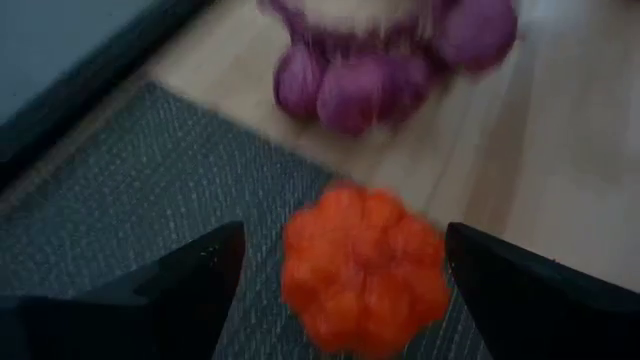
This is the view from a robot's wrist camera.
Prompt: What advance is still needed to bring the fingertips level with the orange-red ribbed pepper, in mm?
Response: 15 millimeters

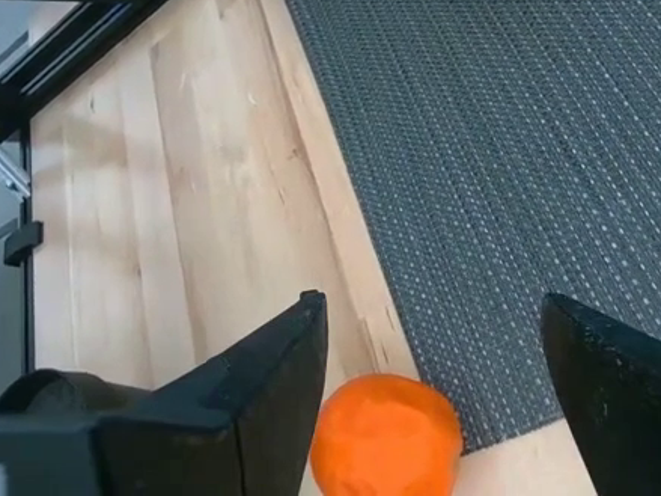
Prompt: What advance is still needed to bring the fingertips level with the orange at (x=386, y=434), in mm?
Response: 75 millimeters

